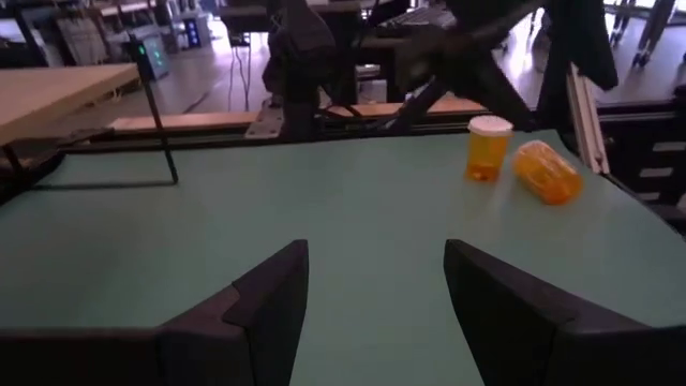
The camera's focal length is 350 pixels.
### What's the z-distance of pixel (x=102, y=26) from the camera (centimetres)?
385.8 centimetres

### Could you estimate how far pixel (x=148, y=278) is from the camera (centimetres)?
30.9 centimetres

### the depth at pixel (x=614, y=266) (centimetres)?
28.7 centimetres

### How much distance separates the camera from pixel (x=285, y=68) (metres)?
0.458 metres

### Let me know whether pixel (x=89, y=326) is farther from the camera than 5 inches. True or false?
true

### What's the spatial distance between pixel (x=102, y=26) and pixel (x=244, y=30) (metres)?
4.052 metres

